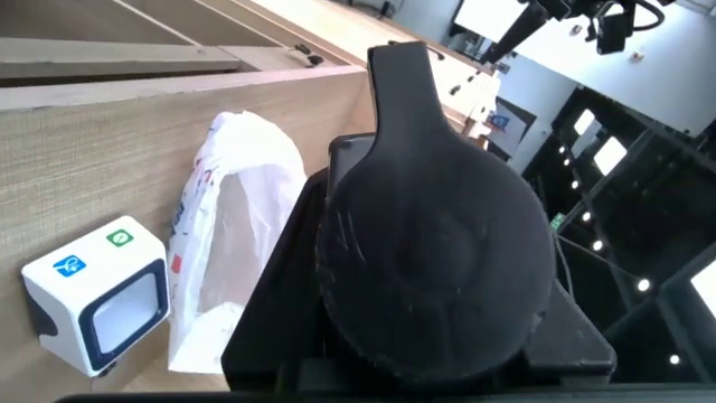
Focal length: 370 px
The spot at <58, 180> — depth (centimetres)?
Its depth is about 27.5 cm.

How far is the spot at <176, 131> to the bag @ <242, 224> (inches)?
I'd say 6.9 in.

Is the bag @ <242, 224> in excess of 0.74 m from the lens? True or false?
False.

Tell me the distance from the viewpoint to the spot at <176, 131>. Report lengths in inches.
14.1 in.

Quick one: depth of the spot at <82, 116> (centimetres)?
About 26.4 cm from the camera.

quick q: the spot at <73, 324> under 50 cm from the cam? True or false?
True.

